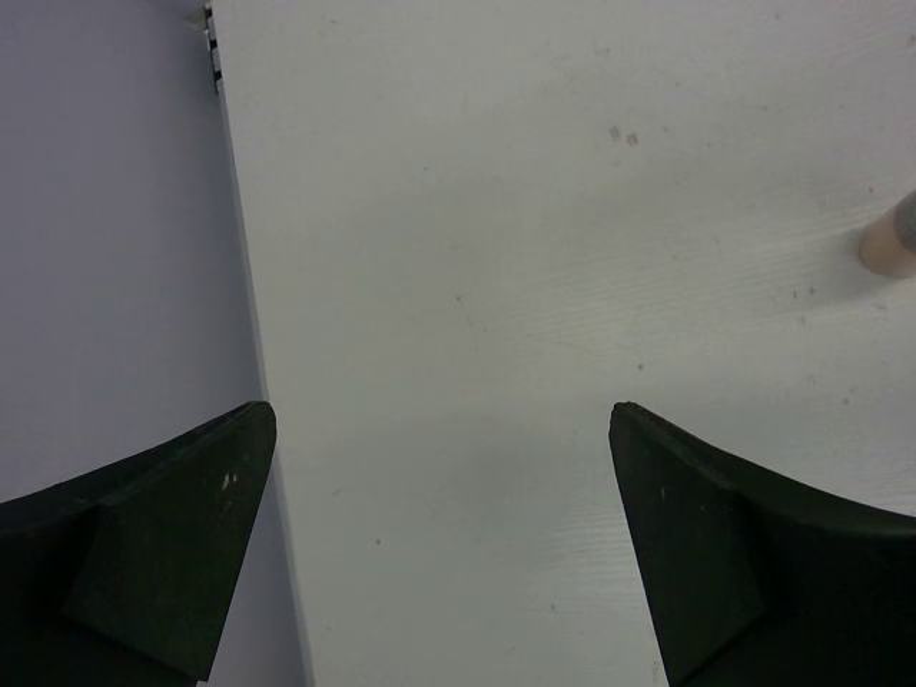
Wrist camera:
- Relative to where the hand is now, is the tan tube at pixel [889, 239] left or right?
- right
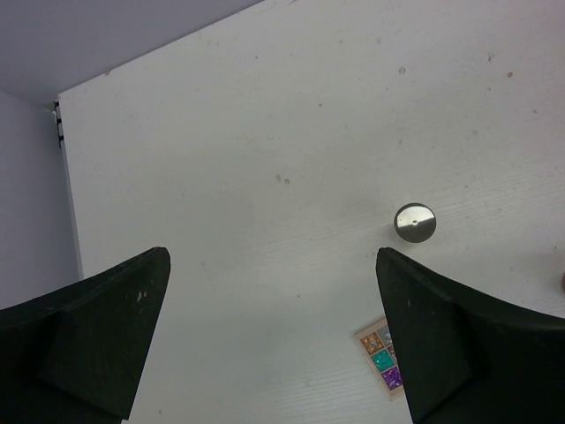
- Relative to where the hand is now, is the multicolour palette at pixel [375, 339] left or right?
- right
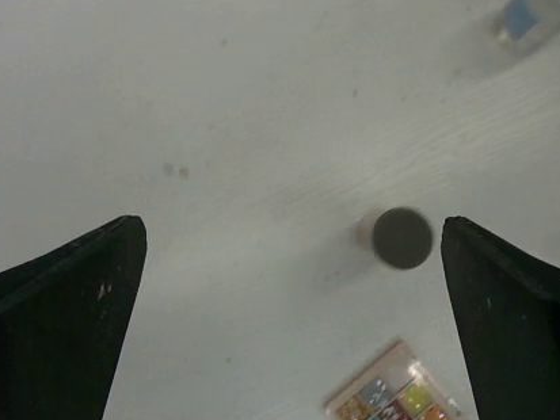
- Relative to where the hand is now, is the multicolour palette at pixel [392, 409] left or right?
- right
